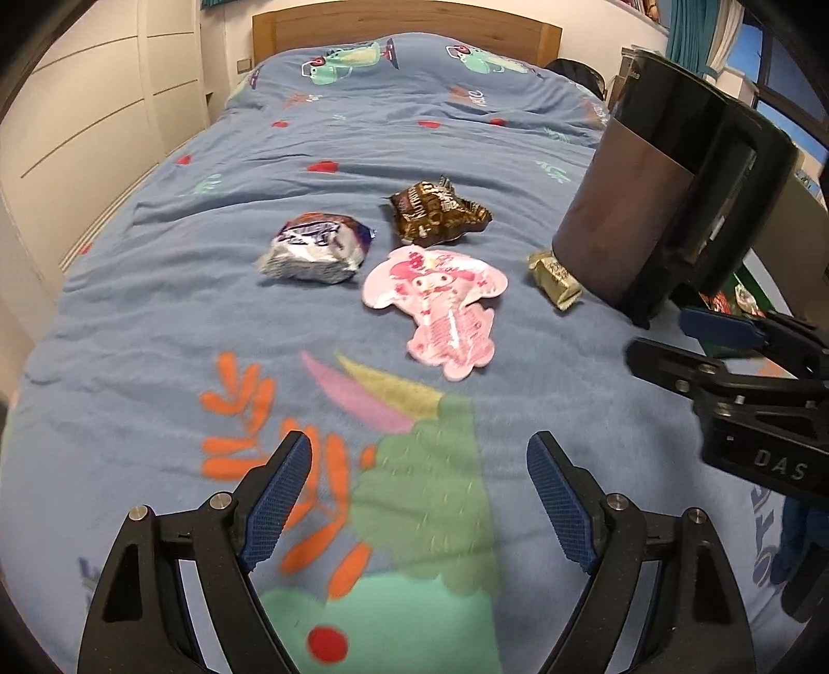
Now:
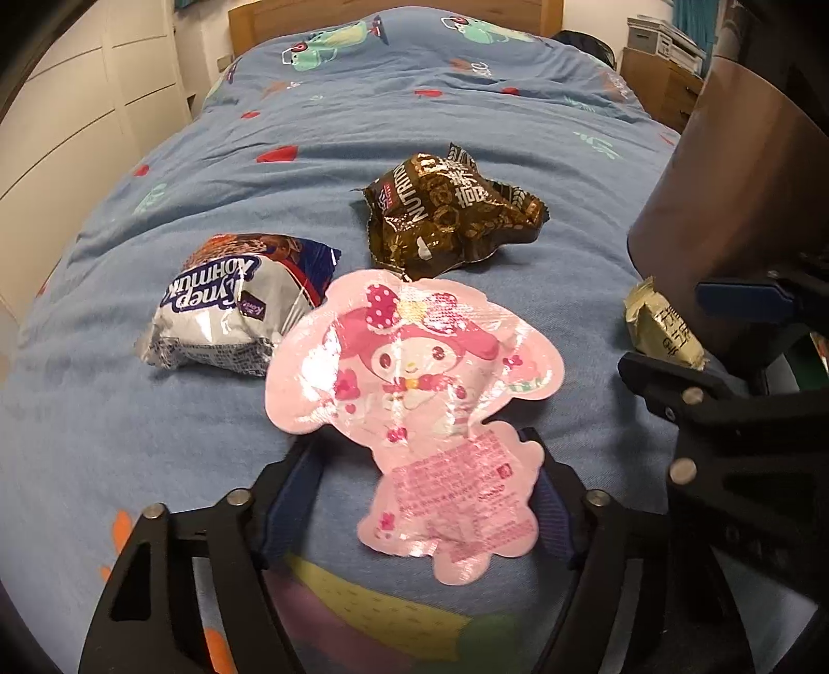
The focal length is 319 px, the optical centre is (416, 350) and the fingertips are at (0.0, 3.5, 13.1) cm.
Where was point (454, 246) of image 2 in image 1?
[438, 231]
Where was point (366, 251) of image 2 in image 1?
[392, 231]
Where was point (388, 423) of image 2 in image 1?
[421, 307]
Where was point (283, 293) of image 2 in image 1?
[351, 243]
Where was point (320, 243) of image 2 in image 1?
[364, 225]
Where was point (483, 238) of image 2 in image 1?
[454, 228]
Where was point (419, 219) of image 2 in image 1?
[421, 216]
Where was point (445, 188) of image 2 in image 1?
[436, 201]
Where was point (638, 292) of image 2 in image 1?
[537, 255]
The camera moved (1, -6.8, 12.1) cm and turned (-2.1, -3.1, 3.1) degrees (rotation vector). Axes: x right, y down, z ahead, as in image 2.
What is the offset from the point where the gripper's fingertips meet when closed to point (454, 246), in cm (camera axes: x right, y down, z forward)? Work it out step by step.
Match in image 1: (438, 231)
Lens distortion: too large to triangulate
Estimated depth ≈ 14.2 cm
Right of the camera ≈ 1.8 cm
Down from the camera ≈ -4.8 cm
Offset = (right, down, depth) - fingertips = (1.8, -4.8, 14.2) - (0.0, 3.5, 13.1) = (1.8, -8.3, 1.1) cm
Would the fingertips close on that exact spot? no
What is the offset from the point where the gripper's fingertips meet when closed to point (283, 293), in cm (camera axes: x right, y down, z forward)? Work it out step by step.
Match in image 1: (351, 243)
Lens distortion: small
With the camera's turn undone = (351, 243) rotated by (2.1, 3.1, -3.1) degrees = (362, 234)
Parallax in x = 362 - 283 = 79 px
Pixels from centre = 362 - 416 = -54 px
Depth = (focal length × move right - pixels from centre × move ahead) / parallax = (319 × 1 - (-54) × 12.1) / 79 = (319 - (-653.4)) / 79 = 972.4 / 79 = 12.3 cm
Right of the camera ≈ -5.5 cm
Down from the camera ≈ -2.4 cm
Offset = (right, down, depth) - fingertips = (-5.5, -2.4, 12.3) - (0.0, 3.5, 13.1) = (-5.5, -5.9, -0.8) cm
Would the fingertips close on that exact spot? no
